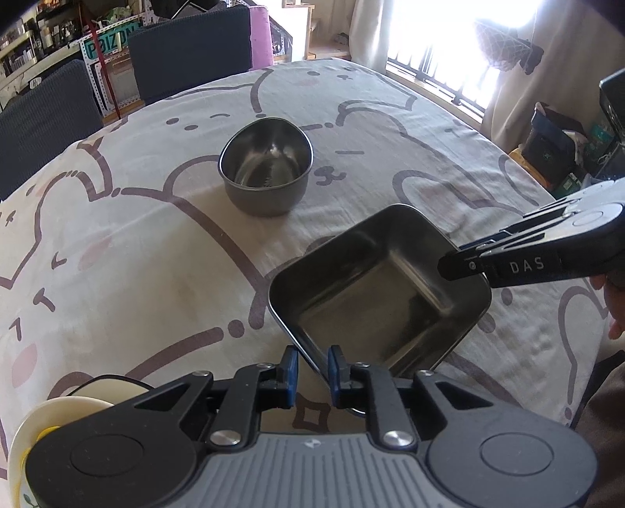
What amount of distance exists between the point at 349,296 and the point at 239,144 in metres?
0.185

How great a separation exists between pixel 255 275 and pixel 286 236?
1.85 inches

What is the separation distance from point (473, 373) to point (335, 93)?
445 millimetres

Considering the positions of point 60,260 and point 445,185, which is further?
point 445,185

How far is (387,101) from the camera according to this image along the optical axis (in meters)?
0.408

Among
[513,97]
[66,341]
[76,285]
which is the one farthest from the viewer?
[513,97]

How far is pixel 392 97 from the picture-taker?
419mm

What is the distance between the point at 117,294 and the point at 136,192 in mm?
130

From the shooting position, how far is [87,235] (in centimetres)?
24.2

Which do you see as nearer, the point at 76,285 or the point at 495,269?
the point at 495,269

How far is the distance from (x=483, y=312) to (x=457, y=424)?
0.146 m

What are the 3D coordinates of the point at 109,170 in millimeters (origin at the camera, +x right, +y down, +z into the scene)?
(-261, -150, 291)

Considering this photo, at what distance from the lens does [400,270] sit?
8.95 inches

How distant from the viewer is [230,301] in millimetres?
222

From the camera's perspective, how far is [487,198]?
0.308 meters

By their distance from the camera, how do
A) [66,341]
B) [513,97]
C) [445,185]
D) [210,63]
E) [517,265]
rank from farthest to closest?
[513,97] > [210,63] > [445,185] > [66,341] > [517,265]

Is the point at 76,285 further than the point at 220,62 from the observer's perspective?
No

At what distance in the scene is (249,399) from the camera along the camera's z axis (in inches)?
3.01

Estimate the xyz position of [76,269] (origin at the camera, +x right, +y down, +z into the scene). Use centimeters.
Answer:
(-23.5, -1.7, 22.2)

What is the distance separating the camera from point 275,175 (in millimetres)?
292

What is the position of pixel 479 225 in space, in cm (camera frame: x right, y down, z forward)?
(18.8, -6.8, 28.3)

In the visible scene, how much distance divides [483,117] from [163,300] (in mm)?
2490

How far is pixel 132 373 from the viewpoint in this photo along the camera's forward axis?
186 millimetres
